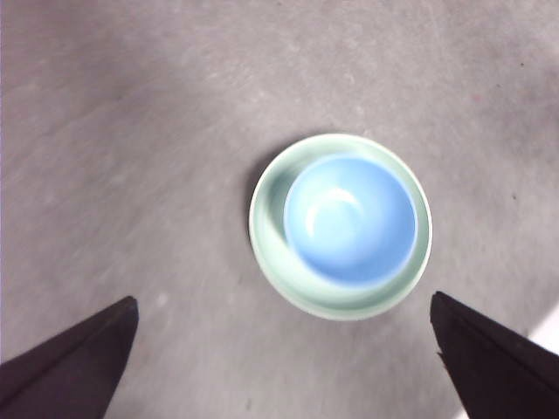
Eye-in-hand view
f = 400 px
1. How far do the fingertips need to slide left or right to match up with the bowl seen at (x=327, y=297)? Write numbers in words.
right by forty-two millimetres
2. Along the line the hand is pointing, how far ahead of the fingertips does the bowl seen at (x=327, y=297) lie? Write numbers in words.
two hundred fifty-one millimetres
